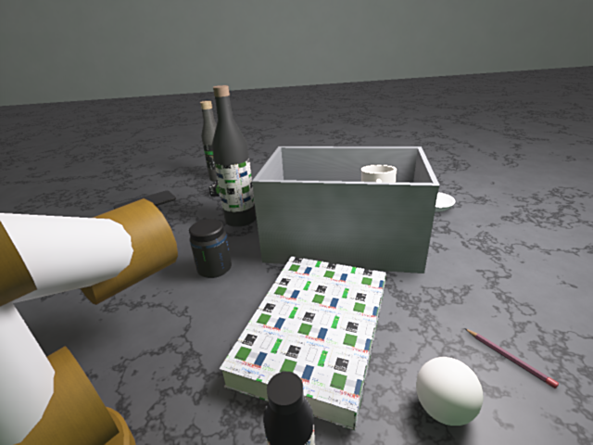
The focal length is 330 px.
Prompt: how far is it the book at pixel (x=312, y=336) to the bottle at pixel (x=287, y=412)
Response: Approximately 17.7 cm.

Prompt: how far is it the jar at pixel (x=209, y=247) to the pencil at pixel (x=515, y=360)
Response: Approximately 47.3 cm.

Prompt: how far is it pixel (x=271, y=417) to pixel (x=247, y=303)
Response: Approximately 28.4 cm.

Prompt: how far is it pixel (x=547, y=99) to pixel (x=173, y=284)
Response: Approximately 219.2 cm.

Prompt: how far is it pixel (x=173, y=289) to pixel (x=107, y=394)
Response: Approximately 19.8 cm.

